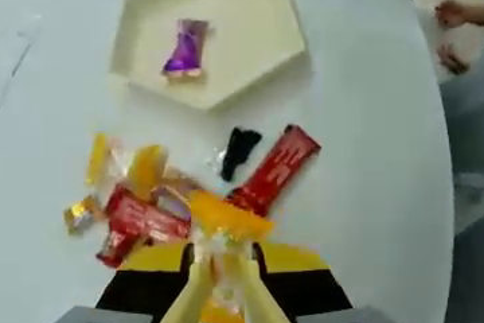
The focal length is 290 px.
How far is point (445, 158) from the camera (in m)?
0.23
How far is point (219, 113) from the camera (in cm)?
27.5
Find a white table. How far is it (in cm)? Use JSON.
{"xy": [374, 141], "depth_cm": 24.6}
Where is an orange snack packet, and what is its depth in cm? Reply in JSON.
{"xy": [225, 220], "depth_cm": 14.0}
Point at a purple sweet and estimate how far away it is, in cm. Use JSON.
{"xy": [184, 47], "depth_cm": 28.2}
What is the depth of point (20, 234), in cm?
23.5
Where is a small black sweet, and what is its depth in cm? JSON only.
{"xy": [239, 150], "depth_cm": 25.0}
